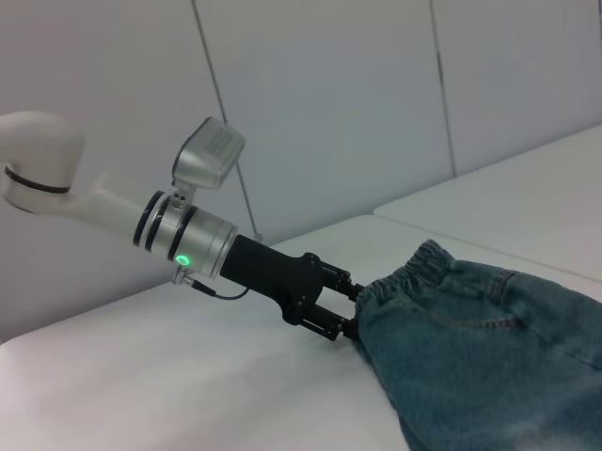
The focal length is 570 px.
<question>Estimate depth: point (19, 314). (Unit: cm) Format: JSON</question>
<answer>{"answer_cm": 79.2}</answer>
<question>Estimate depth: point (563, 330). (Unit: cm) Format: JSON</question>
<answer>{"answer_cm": 46.2}</answer>
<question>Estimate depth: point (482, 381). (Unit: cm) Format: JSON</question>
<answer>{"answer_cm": 43.9}</answer>
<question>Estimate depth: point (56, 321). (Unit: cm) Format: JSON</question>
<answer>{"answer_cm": 81.5}</answer>
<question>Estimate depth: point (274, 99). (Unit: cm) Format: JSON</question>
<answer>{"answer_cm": 82.5}</answer>
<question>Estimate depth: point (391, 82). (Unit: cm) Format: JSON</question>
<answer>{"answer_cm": 89.4}</answer>
